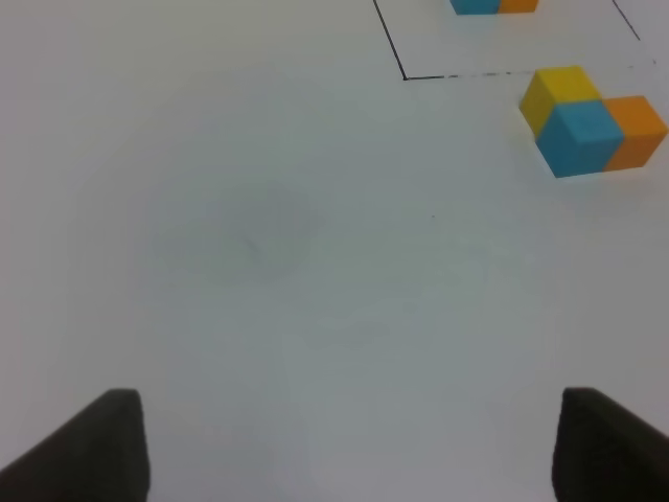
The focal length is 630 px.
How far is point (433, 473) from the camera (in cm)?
34.0
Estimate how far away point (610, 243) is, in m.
0.449
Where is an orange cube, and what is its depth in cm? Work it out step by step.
Position in the image: (644, 130)
Edge pixels: (636, 96), (636, 166)
Size in pixels = 166 - 96 = 70 px
Real size ≈ 5.2 cm
Distance from the camera = focal length · real size / size in pixels = 630 · 5.2 / 70 = 46.8 cm
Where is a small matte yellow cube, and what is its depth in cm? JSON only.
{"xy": [554, 86], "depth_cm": 48.5}
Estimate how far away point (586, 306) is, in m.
0.415
